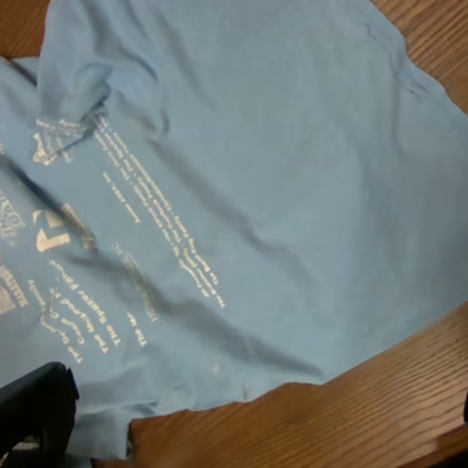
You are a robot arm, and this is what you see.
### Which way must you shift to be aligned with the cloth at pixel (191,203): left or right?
Left.

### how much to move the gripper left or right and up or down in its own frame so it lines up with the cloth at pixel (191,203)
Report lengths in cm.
7.0 centimetres left, 5.8 centimetres down.

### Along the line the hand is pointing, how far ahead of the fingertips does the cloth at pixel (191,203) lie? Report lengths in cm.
27.2 centimetres.

